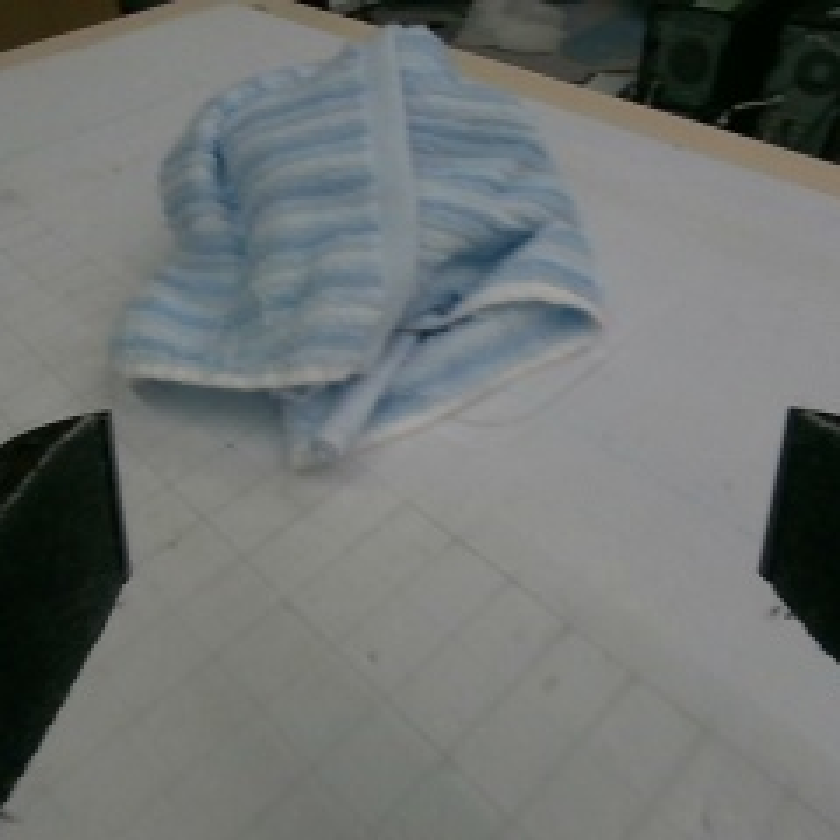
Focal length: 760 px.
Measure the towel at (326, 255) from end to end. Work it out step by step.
True size ≈ 17.5 cm
Endpoints: (119, 338), (555, 164)
Apparent size = √((555 - 119)² + (338 - 164)²) = 469 px
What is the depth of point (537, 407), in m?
0.25
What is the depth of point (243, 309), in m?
0.26
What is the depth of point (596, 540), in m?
0.21
